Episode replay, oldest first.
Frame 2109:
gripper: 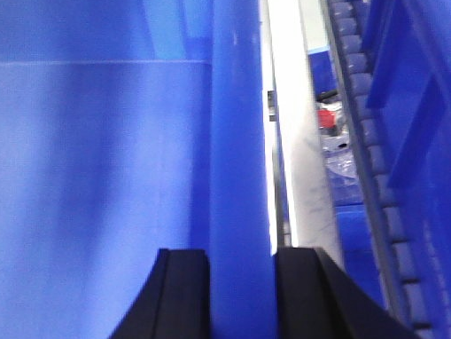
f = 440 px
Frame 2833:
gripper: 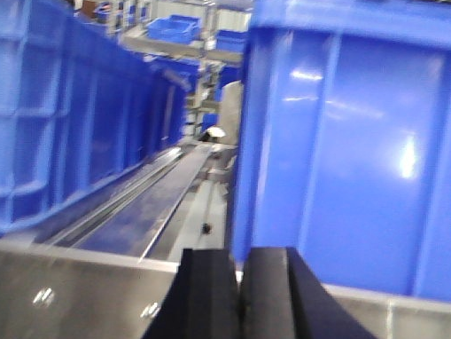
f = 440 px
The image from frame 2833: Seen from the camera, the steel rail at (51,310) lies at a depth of 9.4 inches.
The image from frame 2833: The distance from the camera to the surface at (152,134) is 28.8 inches.
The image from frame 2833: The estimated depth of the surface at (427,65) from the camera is 9.0 inches.
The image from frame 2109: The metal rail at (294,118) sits 16.0 inches from the camera.
